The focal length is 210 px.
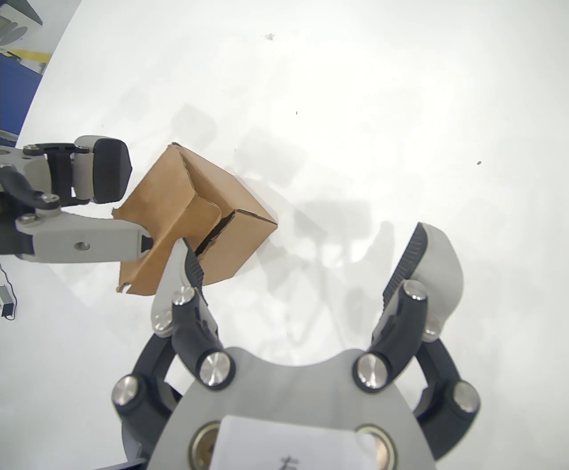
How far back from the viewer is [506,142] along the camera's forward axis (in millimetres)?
172

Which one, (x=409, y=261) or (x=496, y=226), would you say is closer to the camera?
(x=409, y=261)

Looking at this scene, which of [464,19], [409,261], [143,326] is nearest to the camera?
[409,261]

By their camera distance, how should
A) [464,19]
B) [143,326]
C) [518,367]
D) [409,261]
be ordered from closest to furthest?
[409,261], [518,367], [464,19], [143,326]

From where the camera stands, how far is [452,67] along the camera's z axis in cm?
18.8

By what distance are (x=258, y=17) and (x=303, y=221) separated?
26.0cm

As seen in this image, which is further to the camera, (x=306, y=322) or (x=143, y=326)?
(x=143, y=326)

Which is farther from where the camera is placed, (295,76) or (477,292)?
(295,76)

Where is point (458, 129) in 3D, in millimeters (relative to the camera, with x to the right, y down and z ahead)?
(145, -81, 183)

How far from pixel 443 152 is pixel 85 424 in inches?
22.62

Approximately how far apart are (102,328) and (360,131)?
0.398m

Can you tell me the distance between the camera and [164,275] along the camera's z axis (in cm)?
9.0

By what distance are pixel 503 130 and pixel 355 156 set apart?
0.123 m

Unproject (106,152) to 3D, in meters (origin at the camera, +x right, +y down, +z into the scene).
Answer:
(-0.159, -0.059, 0.169)

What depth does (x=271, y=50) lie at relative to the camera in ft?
0.784

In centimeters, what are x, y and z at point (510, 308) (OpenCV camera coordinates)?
(17.1, 6.9, 16.0)

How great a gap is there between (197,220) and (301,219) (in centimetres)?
10.8

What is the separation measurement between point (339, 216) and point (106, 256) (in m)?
0.174

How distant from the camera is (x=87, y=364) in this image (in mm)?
259

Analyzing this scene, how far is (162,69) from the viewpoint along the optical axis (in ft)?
0.926

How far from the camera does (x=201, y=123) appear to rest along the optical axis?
25.3 cm

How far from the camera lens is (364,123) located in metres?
0.204

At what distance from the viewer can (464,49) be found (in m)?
0.187
